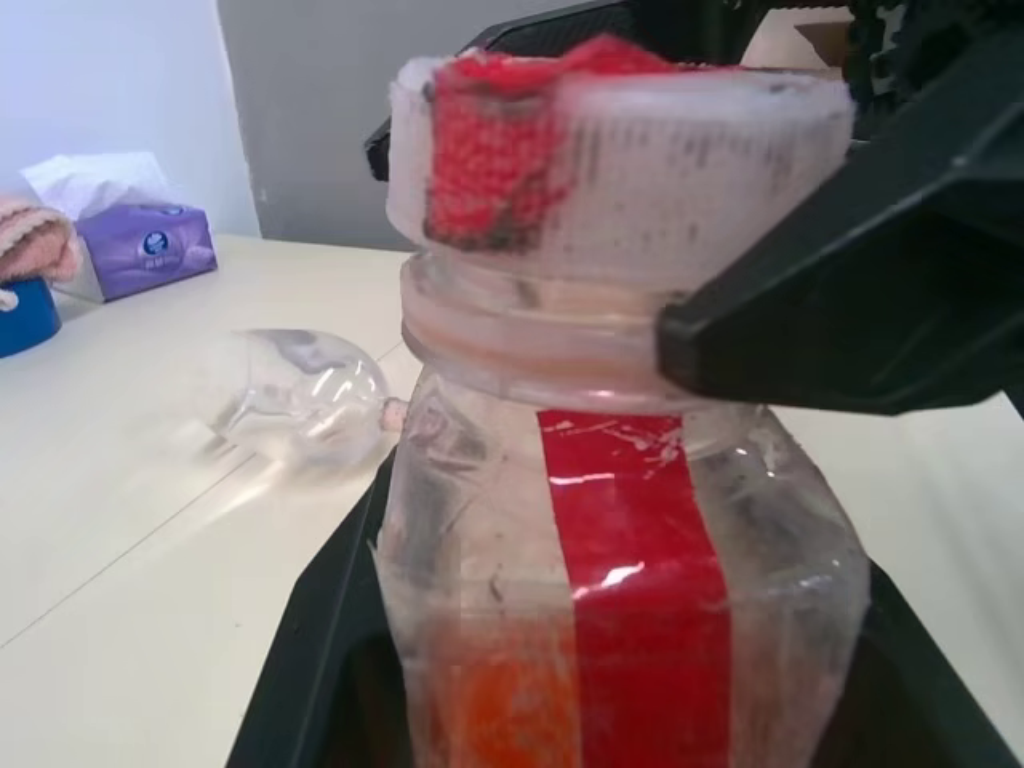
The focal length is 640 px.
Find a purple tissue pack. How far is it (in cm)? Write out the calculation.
Pixel: (140, 248)
Opposite edges: (119, 205), (143, 290)
Size in the image = √((143 - 119)² + (290 - 205)²) = 88 px
True size ≈ 8.4 cm
Depth = focal length × true size / size in the image = 640 × 8.4 / 88 = 61.1 cm
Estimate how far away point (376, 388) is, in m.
0.319
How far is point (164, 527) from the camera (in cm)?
28.9
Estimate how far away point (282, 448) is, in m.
0.327
